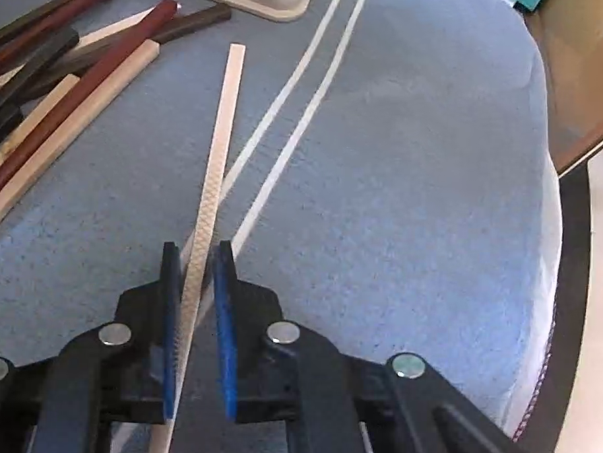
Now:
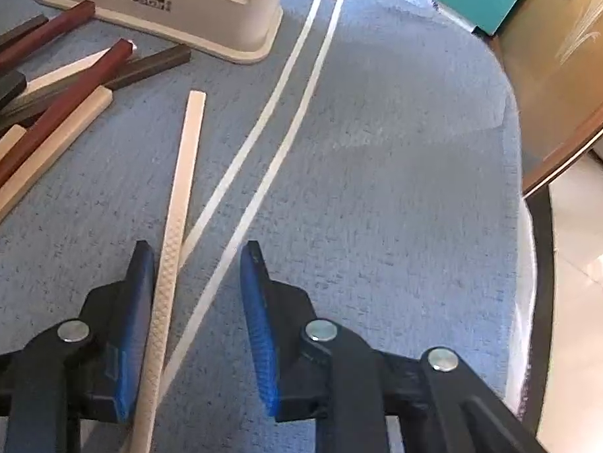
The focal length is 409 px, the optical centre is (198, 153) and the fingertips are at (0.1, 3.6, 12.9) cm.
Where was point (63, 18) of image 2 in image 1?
out of view
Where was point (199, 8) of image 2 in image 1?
out of view
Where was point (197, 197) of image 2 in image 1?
[237, 138]
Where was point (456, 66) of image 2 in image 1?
[484, 27]
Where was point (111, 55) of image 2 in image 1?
[156, 13]
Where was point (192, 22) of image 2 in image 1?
out of view
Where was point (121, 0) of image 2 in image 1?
out of view
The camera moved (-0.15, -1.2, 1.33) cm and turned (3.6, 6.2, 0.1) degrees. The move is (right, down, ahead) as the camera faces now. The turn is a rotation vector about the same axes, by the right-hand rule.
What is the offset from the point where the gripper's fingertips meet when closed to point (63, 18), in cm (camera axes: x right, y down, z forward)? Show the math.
In image 1: out of view, so can't triangulate
Depth ≈ 17.9 cm
Right of the camera ≈ -6.5 cm
Down from the camera ≈ -6.4 cm
Offset = (right, down, depth) − fingertips = (-6.5, -6.4, 17.9) − (0.1, 3.6, 12.9) = (-6.6, -10.0, 5.0) cm
Would the fingertips close on that exact spot? no
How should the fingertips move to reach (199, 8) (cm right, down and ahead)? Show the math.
In image 1: out of view, so can't triangulate
Depth ≈ 17.6 cm
Right of the camera ≈ 0.0 cm
Down from the camera ≈ -6.5 cm
Offset = (right, down, depth) − fingertips = (0.0, -6.5, 17.6) − (0.1, 3.6, 12.9) = (-0.1, -10.1, 4.7) cm
Would the fingertips close on that exact spot? no
